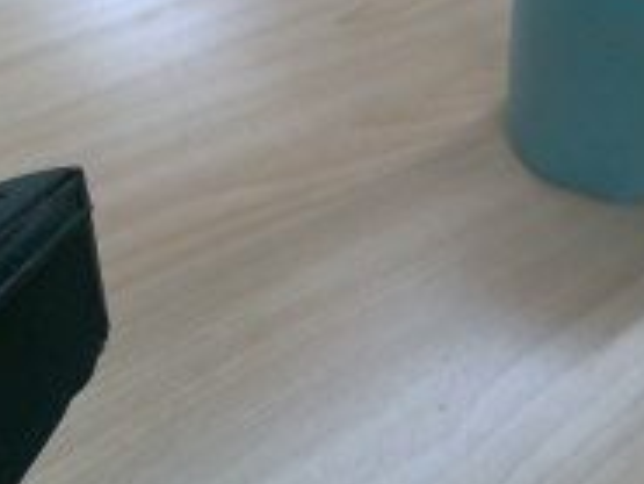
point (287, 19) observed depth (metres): 0.314
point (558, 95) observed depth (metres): 0.226
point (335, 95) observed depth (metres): 0.288
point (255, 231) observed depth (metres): 0.255
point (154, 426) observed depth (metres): 0.219
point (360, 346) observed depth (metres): 0.229
